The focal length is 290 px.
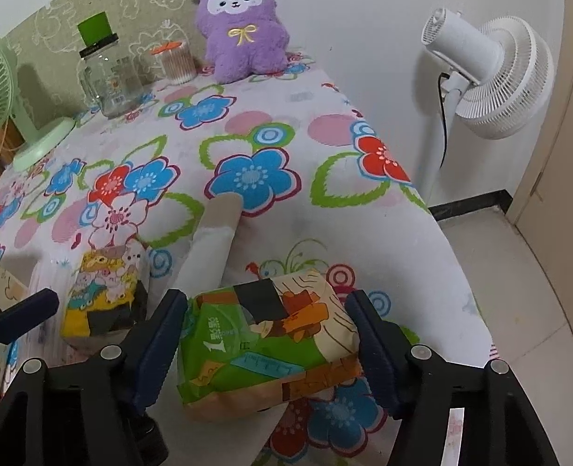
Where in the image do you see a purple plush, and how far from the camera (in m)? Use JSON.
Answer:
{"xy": [242, 27], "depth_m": 0.351}

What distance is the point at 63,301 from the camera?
0.584 ft

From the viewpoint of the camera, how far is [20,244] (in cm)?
23.2

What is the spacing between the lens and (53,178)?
1.026 ft

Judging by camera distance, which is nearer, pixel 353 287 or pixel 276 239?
pixel 353 287

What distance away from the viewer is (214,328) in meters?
0.109

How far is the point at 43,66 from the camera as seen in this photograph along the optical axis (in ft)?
1.235

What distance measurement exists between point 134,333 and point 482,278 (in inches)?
44.62

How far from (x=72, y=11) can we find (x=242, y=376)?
0.672 m

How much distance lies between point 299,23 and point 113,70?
1.184 feet

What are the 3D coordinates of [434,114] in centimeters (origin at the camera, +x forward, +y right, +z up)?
(66.5, 41.0, 31.6)

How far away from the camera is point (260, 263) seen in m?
0.183

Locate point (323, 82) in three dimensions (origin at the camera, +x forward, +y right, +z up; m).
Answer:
(0.352, 0.054, 0.204)

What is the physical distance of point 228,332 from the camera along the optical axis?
4.23 inches

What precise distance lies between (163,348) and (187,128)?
0.294m

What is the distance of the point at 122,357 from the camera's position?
6.8cm

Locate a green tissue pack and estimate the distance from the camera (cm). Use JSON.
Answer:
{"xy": [268, 340], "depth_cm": 10.3}

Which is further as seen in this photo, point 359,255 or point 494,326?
point 494,326

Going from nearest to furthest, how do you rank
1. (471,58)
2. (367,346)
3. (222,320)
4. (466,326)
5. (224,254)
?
(367,346)
(222,320)
(466,326)
(224,254)
(471,58)
